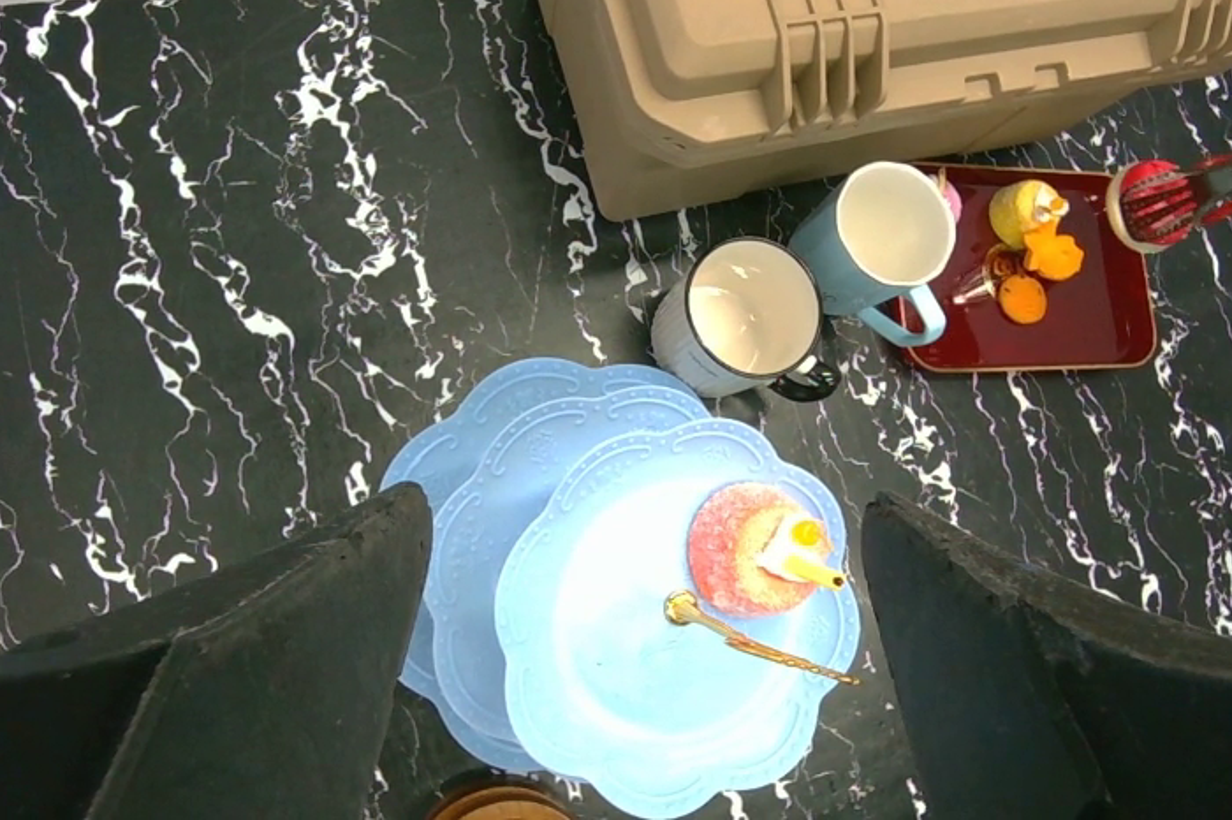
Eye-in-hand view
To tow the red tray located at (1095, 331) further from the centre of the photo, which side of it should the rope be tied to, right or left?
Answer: right
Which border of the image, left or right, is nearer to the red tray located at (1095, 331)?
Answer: right
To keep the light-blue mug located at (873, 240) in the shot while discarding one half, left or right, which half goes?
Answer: left
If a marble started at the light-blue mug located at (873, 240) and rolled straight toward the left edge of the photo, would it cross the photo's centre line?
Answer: yes
